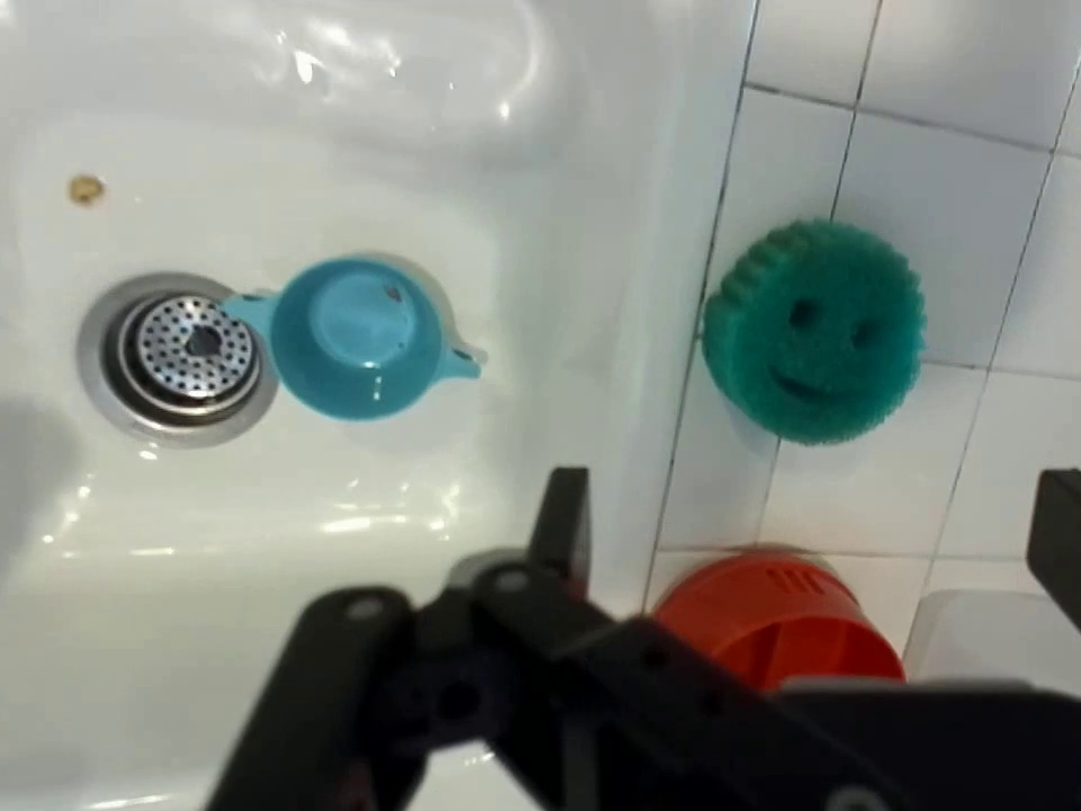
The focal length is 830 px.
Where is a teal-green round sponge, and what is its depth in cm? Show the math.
Position in the image: (820, 332)
Opposite edges: (757, 423), (880, 239)
Apparent size = √((880 - 757)² + (423 - 239)²) = 221 px
True size ≈ 9.5 cm
Distance from the camera = focal length × true size / apparent size = 830 × 9.5 / 221 = 35.7 cm
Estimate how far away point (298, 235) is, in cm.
50.5
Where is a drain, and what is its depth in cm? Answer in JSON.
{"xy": [191, 348], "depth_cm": 51.2}
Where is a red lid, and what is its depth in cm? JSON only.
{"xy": [758, 608], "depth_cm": 37.2}
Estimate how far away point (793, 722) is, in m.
0.08
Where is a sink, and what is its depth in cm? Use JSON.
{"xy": [387, 518], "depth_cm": 57.8}
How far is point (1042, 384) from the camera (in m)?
0.44
